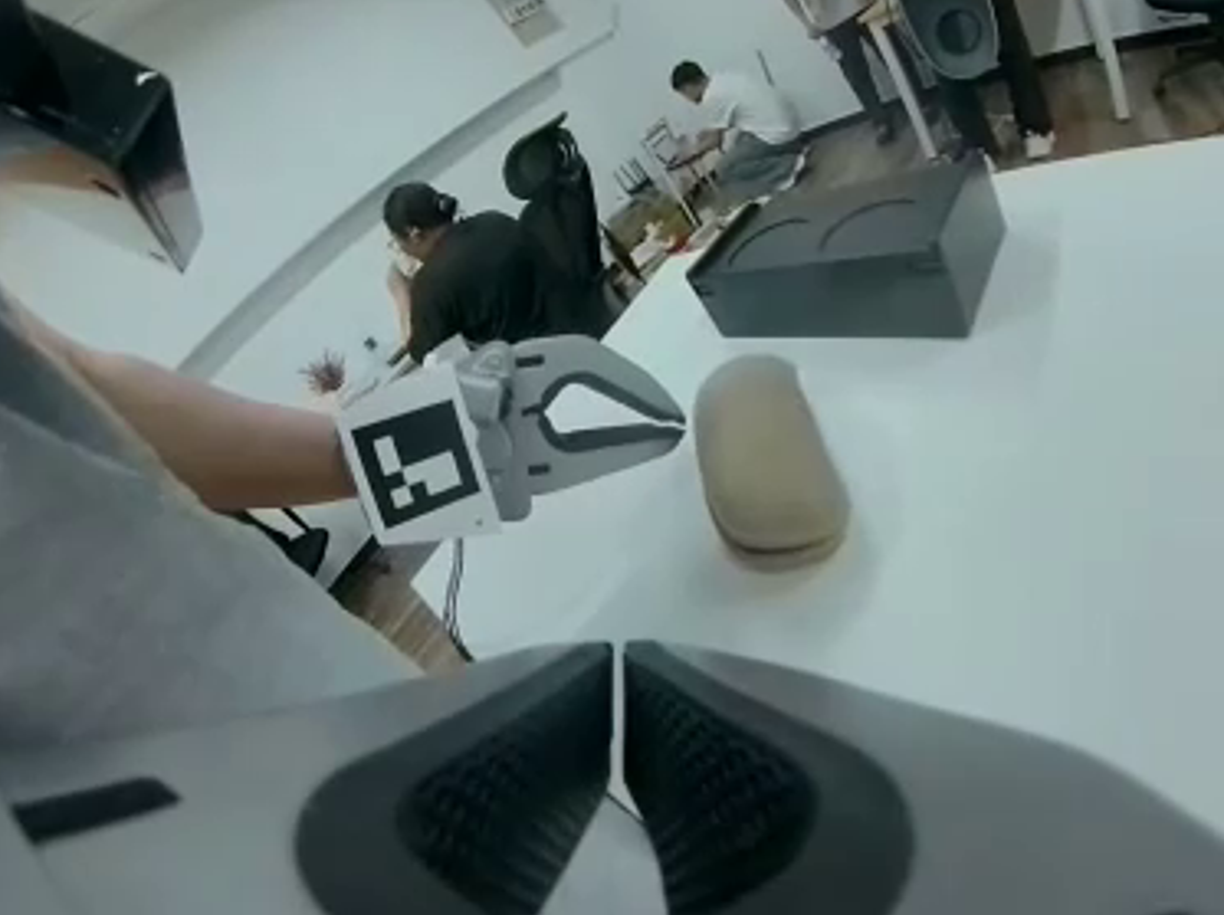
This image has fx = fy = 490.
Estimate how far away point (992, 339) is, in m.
0.271
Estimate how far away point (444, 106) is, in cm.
242.6
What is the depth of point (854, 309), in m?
0.331
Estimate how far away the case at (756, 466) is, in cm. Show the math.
Real span ≈ 7.4 cm
Edges: (702, 490), (823, 438)
Span in the image = √((823 - 702)² + (490 - 438)²) = 132 px
Distance from the camera = focal length × real span / span in the image = 490 × 7.4 / 132 = 27.5 cm
